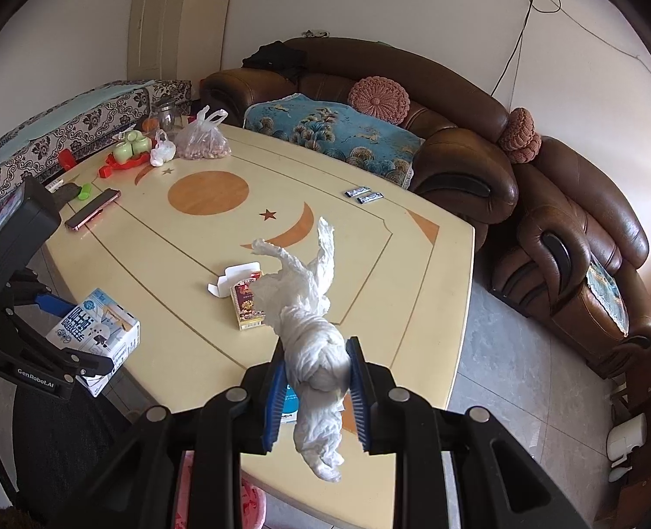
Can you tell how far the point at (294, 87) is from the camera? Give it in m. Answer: 1.521 m
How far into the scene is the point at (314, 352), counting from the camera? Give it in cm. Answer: 9.5 cm
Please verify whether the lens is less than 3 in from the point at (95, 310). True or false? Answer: false
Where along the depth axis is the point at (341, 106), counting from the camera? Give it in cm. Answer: 132.4 cm
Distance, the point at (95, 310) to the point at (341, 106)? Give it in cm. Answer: 151.2 cm
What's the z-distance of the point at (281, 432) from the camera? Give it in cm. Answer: 28.0 cm
